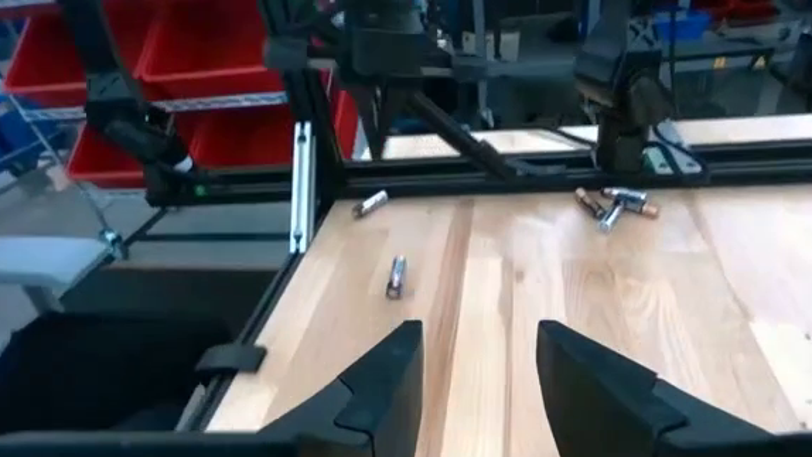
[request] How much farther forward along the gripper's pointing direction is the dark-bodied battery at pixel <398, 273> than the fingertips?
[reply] Approximately 0.329 meters.
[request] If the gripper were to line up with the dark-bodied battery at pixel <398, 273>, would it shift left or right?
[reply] Left.
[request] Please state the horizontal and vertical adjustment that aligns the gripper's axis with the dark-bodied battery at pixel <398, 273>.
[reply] 0.053 meters to the left, 0.122 meters down.
